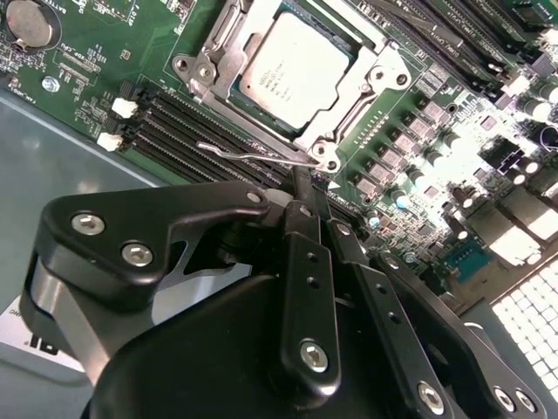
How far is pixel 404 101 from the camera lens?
0.580 feet

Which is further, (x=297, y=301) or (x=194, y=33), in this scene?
(x=194, y=33)

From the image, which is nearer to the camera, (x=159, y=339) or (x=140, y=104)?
(x=159, y=339)

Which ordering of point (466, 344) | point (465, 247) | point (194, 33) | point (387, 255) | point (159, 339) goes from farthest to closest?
point (465, 247), point (194, 33), point (387, 255), point (466, 344), point (159, 339)

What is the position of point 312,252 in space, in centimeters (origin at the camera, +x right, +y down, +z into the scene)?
(1.0, 1.3, 9.6)

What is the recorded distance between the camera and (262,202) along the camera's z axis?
0.11 meters

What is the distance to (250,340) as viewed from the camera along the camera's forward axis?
6.9 cm

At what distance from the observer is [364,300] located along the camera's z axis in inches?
3.43

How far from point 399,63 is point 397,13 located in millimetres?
22

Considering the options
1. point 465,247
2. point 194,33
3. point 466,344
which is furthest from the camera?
point 465,247

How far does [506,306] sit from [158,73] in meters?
0.22

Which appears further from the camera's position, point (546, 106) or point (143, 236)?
point (546, 106)

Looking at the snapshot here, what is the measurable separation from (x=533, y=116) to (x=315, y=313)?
0.17 meters

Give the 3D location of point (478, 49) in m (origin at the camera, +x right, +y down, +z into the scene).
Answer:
(0.094, -0.074, 0.160)

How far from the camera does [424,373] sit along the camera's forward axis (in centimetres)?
6.9

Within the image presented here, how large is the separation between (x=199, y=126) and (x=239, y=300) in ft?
0.42

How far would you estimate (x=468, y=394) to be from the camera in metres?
0.08

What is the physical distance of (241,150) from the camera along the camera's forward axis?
0.19 m

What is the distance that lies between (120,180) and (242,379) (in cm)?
15.9

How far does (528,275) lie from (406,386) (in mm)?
165

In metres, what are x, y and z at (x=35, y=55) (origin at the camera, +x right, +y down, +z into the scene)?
(-0.121, -0.076, 0.169)

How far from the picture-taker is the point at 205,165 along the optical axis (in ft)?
0.64

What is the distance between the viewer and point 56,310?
0.07 metres
